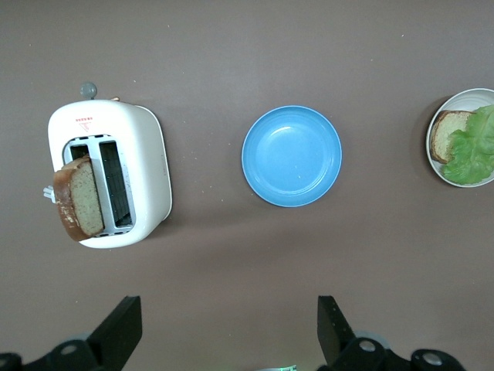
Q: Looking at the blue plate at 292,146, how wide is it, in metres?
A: 0.199m
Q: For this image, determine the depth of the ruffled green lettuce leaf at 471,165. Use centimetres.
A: 60.8cm
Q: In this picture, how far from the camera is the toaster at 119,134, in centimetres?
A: 43.1cm
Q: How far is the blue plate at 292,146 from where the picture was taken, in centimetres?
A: 60.2cm
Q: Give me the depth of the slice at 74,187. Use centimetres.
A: 38.4cm
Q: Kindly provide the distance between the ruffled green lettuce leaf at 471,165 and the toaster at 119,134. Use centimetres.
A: 66.8cm
